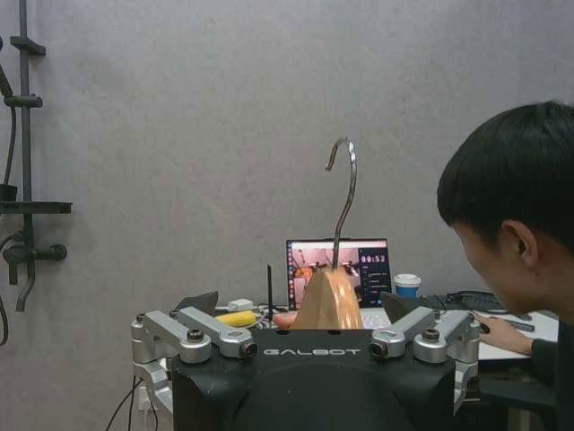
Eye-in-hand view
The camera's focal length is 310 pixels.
The distance between the camera and point <429, 59> comes out to 44.2 inches.
The distance between the camera and point <359, 218> comes out to 43.4 inches.
The distance between the camera and point <104, 380> comes out to 41.8 inches.
The distance between the camera and point <91, 192> comes out to 41.9 inches.
